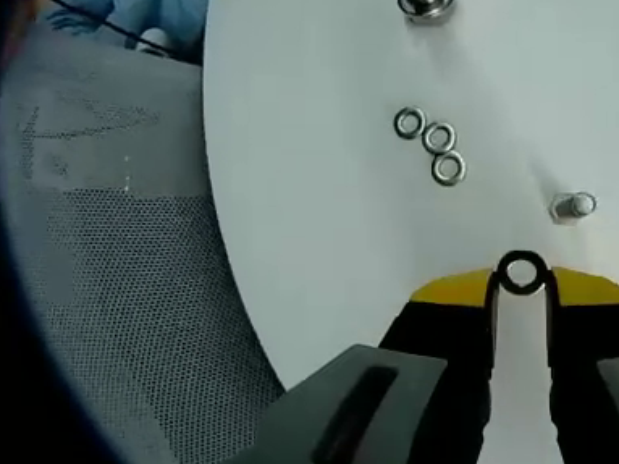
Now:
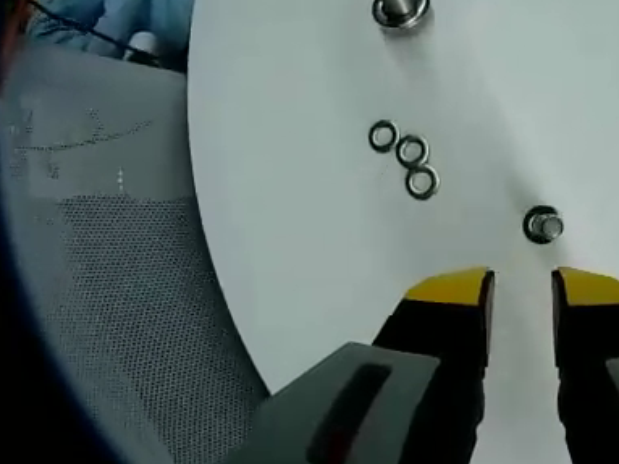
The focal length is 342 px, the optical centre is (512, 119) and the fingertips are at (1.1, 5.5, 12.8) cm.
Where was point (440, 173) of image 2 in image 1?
[466, 160]
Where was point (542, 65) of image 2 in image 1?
[564, 55]
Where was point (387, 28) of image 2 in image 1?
[412, 16]
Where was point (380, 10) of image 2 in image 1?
out of view
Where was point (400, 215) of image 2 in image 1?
[424, 202]
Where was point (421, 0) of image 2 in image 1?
out of view
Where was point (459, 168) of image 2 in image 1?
[487, 155]
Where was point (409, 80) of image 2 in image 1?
[435, 68]
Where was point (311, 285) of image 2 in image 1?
[330, 275]
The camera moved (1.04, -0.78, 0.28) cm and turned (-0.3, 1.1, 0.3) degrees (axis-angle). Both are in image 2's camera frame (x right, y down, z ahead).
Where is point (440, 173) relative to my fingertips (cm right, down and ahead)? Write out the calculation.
Match in image 1: (466, 160)
Lens distortion: small
Without the rotation = (466, 160) rotated by (0.3, -1.1, -0.3) degrees = (460, 159)
Shift in x = 460 - 440 = 20 px
Pixels from centre = 460 - 512 = -52 px
Depth = (focal length × move right - pixels from centre × move ahead) / shift = (342 × 1.04 - (-52) × 0.28) / 20 = (355.68 - (-14.56)) / 20 = 370.24 / 20 = 18.5 cm
Right of the camera = (x - centre x) × depth / focal length = (440 - 512) × 18.5 / 342 = -3.9 cm
Down from the camera = (y - centre y) × depth / focal length = (173 - 119) × 18.5 / 342 = 2.9 cm
Offset = (right, down, depth) - fingertips = (-3.9, 2.9, 18.5) - (1.1, 5.5, 12.8) = (-5.0, -2.6, 5.7) cm
Between the fingers? no
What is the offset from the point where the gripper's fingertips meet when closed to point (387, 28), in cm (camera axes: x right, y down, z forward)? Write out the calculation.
Match in image 1: (412, 16)
Lens distortion: too large to triangulate
Estimated depth ≈ 19.2 cm
Right of the camera ≈ -7.6 cm
Down from the camera ≈ -5.5 cm
Offset = (right, down, depth) - fingertips = (-7.6, -5.5, 19.2) - (1.1, 5.5, 12.8) = (-8.7, -11.0, 6.4) cm
Between the fingers? no
